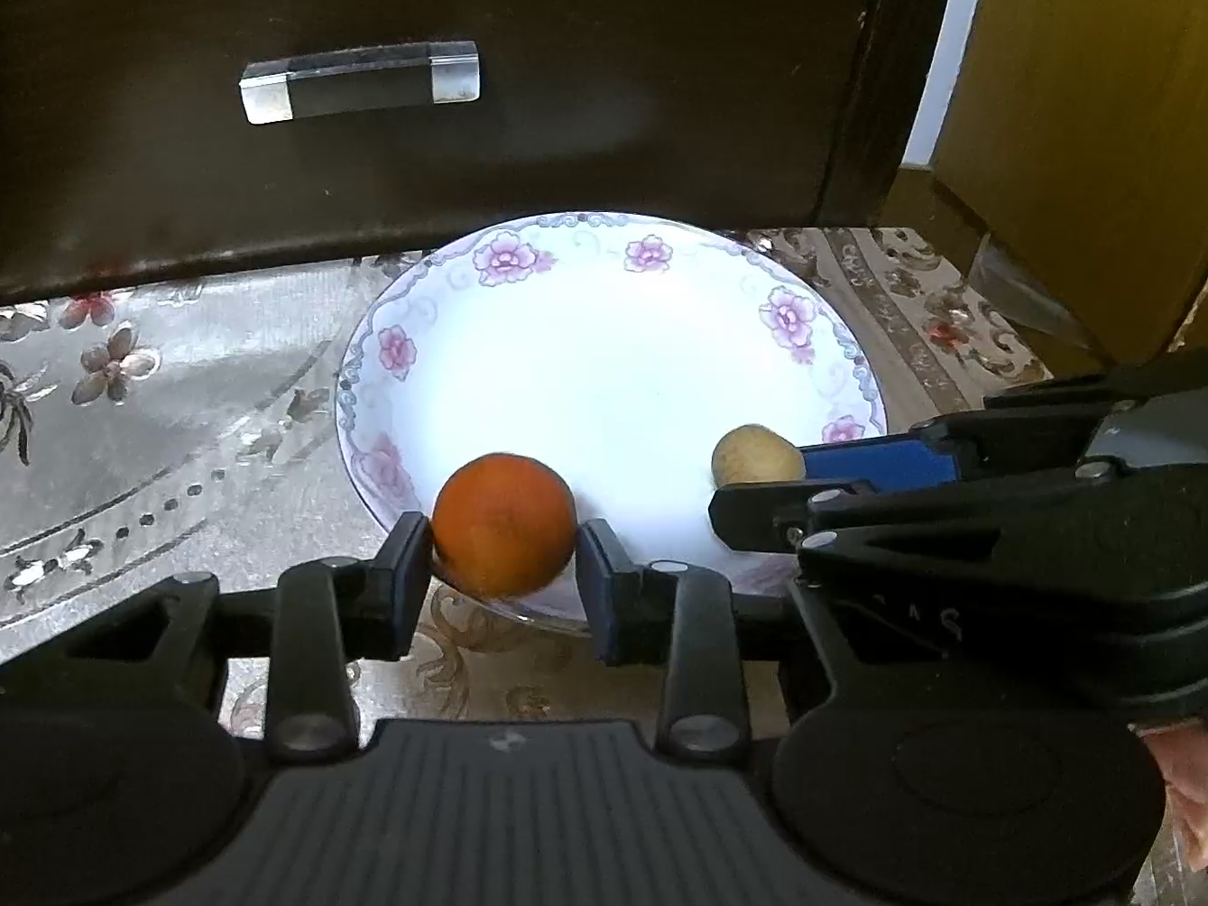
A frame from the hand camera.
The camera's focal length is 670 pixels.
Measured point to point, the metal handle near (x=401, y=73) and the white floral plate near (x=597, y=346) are 5 inches apart.
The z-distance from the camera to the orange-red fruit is 5 inches.
